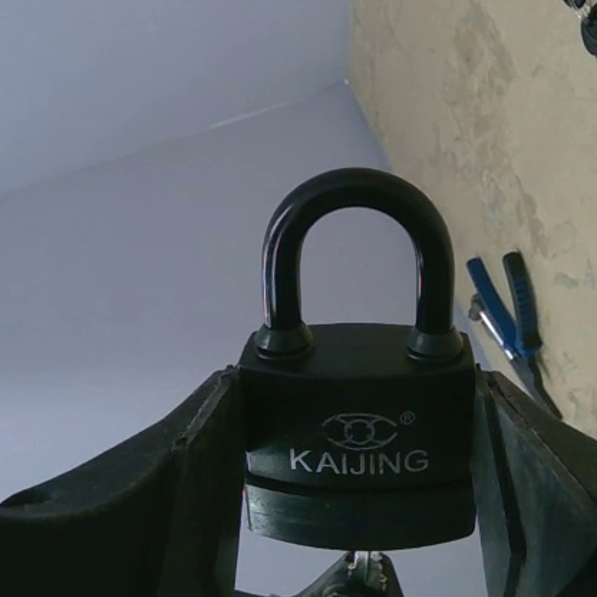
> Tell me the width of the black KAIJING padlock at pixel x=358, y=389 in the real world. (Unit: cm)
Maybe 5.1 centimeters.
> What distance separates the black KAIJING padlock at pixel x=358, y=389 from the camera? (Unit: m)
About 0.133 meters.
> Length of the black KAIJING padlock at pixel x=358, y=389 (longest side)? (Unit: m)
It's about 0.087 meters long.
